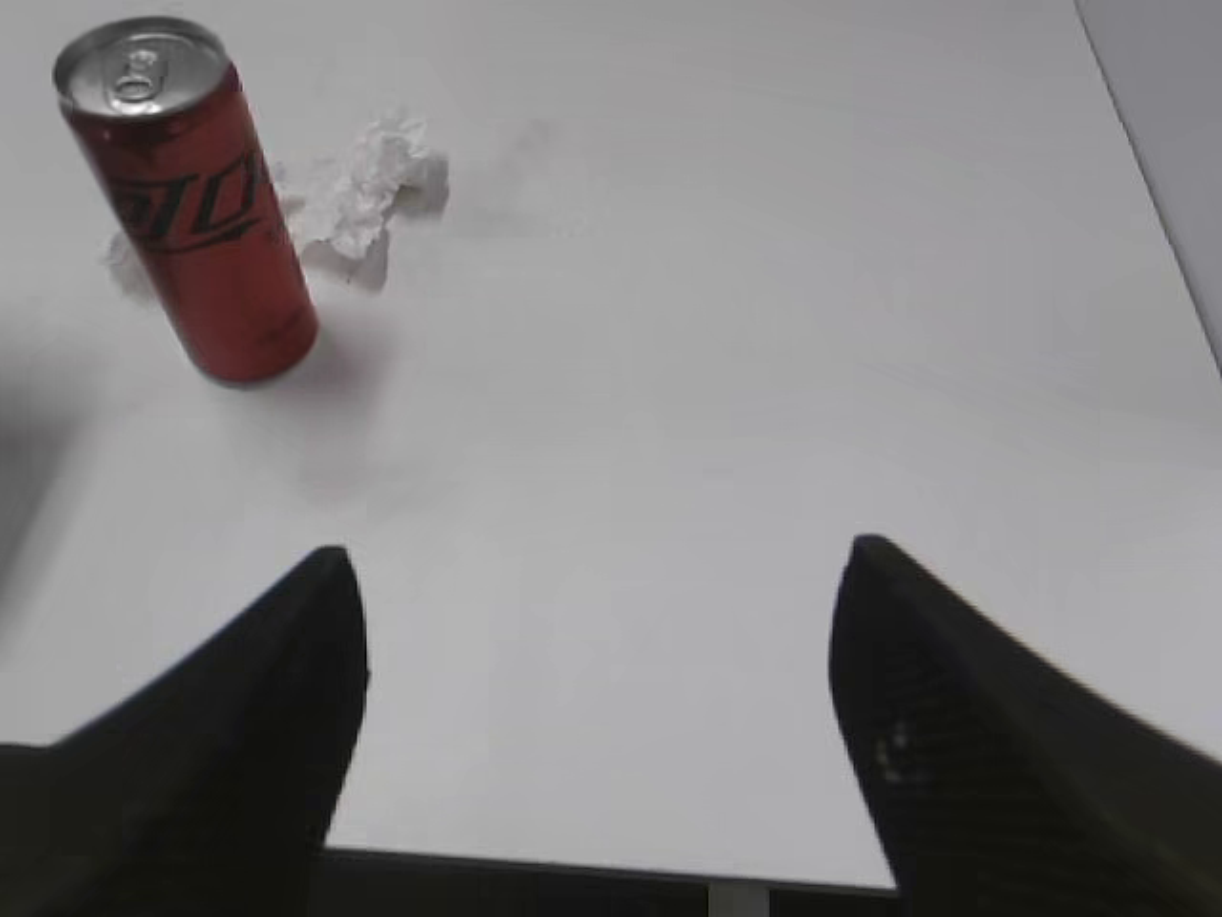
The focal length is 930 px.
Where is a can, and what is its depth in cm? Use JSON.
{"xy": [155, 109], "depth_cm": 29.3}
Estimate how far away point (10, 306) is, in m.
0.422
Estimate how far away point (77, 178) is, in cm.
47.1
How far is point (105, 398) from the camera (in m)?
0.396
